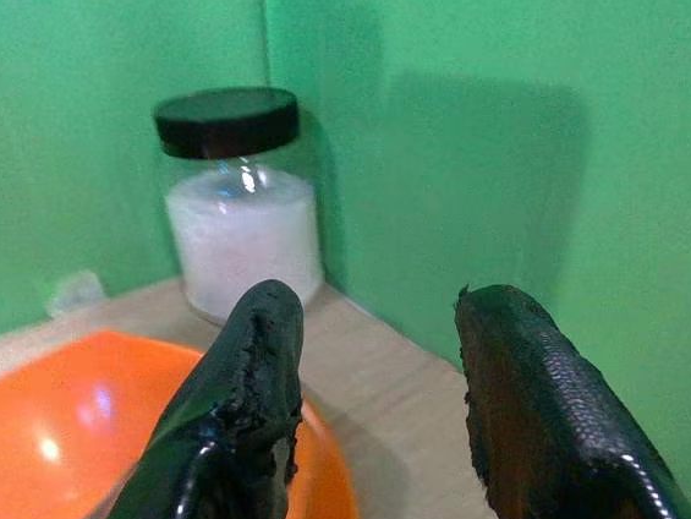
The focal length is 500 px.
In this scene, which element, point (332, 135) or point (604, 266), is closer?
point (604, 266)

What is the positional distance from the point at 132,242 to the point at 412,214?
0.231 metres

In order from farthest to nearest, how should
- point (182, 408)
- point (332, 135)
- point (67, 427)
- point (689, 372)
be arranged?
point (332, 135) > point (67, 427) > point (689, 372) > point (182, 408)

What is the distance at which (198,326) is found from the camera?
37.2 centimetres

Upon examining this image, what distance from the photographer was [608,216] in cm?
20.5

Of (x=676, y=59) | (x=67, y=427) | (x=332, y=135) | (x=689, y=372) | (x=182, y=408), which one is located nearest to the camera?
(x=182, y=408)

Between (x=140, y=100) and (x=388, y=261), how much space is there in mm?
216

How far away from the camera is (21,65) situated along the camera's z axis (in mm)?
325

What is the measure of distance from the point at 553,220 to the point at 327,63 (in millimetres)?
179

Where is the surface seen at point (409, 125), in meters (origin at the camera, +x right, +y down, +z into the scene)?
(0.036, -0.075, 0.279)

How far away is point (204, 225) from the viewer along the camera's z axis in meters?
0.328

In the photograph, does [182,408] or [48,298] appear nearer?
[182,408]

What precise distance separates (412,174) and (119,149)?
22.4 cm

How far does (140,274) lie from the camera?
405 mm

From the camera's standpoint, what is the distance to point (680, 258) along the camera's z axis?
7.42 inches

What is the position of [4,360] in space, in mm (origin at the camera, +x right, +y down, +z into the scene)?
(-242, 72, 347)

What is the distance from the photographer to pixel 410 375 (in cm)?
31.7

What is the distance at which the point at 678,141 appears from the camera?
6.95 inches

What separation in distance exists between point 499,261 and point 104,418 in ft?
0.717

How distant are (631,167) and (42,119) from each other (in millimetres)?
358

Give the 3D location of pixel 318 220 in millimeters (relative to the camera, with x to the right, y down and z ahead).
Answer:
(-21, -30, 389)

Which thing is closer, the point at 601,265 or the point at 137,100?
the point at 601,265

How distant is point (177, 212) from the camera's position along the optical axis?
337 millimetres
